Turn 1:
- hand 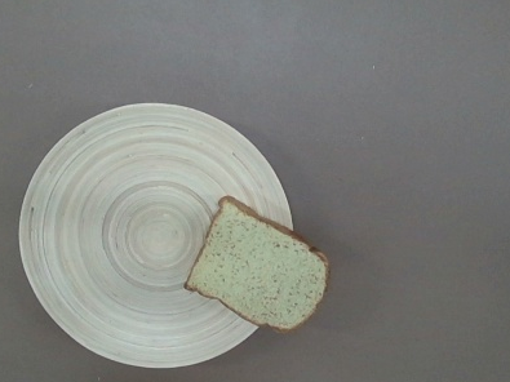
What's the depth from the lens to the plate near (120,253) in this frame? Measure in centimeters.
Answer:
56.3 cm
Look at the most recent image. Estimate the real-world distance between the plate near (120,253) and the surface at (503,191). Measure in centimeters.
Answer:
44.2 cm
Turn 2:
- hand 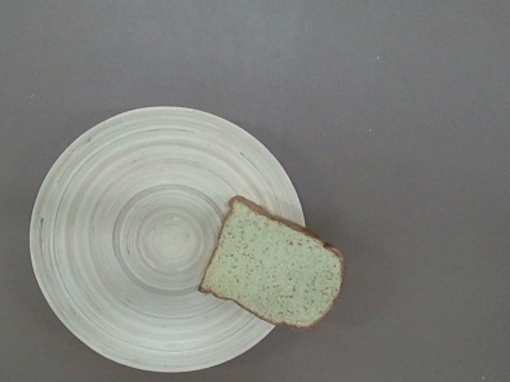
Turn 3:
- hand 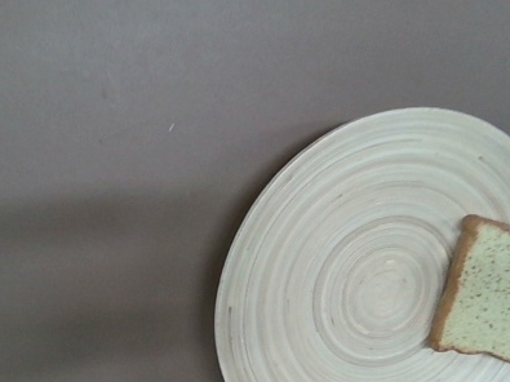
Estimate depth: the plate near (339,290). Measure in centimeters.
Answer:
40.3 cm
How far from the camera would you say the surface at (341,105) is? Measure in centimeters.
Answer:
39.5 cm
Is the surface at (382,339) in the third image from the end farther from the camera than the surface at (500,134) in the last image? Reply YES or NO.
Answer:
YES
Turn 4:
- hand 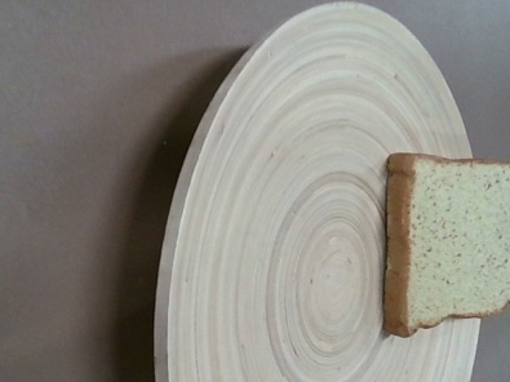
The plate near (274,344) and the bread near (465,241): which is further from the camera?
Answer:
the bread
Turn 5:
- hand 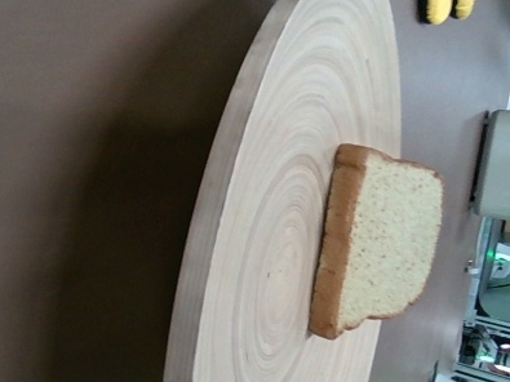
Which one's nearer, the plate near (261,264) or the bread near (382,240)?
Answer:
the plate
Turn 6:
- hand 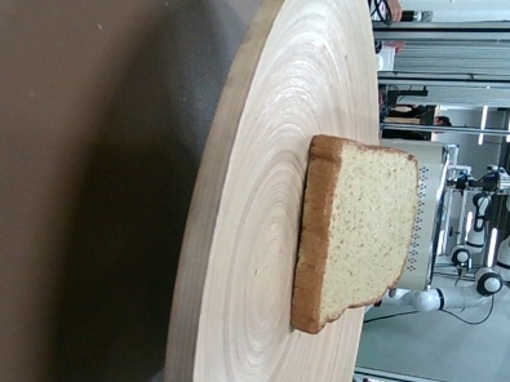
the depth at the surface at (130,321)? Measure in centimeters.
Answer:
19.4 cm
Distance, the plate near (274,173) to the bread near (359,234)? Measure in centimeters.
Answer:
8.5 cm
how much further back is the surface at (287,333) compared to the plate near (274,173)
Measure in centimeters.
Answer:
4.0 cm
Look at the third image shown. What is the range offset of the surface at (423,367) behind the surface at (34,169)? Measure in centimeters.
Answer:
10.0 cm
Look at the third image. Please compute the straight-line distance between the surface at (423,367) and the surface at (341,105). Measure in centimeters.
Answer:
23.6 cm
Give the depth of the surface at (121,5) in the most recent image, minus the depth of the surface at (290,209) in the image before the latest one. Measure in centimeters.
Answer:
-6.5 cm
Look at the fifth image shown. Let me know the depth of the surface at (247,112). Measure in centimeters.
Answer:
13.6 cm
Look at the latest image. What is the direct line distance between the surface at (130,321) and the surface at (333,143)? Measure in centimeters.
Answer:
12.8 cm
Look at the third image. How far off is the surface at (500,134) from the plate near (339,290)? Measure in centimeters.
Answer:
16.8 cm
